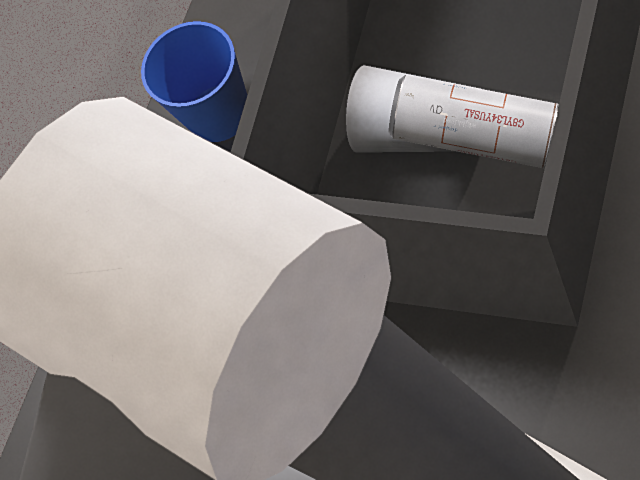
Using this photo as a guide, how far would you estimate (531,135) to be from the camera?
53.70 inches

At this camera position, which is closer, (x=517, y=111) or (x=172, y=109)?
(x=517, y=111)

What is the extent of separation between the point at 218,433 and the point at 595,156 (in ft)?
2.751

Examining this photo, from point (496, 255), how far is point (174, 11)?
1.408 m

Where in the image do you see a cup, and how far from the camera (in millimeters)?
(194, 75), 1560 millimeters

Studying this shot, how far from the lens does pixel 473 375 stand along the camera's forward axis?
1.392m

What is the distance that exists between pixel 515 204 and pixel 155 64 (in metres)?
0.342

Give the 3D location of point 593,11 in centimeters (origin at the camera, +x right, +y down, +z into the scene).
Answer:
(20.8, -17.4, 131.0)

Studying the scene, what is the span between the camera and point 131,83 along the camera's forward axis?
101.24 inches

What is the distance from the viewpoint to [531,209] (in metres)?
1.439

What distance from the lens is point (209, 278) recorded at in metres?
0.577

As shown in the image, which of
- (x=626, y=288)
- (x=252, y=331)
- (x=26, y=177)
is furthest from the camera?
(x=626, y=288)

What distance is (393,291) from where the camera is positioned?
141.6 centimetres

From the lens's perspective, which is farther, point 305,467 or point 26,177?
point 305,467

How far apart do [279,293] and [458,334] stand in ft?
2.771

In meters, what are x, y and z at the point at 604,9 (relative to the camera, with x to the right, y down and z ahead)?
(0.222, -0.180, 1.341)

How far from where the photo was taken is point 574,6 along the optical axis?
151.4 cm

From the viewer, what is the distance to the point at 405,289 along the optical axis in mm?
1405
